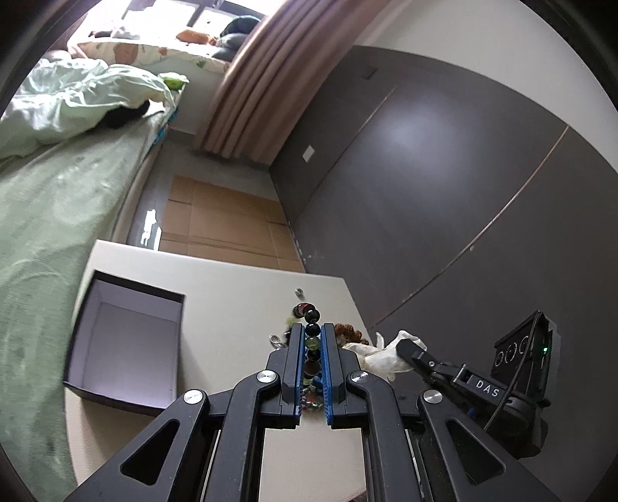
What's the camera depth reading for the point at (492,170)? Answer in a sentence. It's about 49.9 centimeters away.
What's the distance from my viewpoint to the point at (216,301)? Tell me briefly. 28.7 centimeters or so.
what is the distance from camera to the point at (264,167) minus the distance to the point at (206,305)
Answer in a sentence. The point at (264,167) is 141.0 centimeters farther back.
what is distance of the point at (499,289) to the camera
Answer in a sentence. The point at (499,289) sits about 47.5 centimeters away.
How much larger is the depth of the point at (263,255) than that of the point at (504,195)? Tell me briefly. Around 59.1 centimeters deeper.
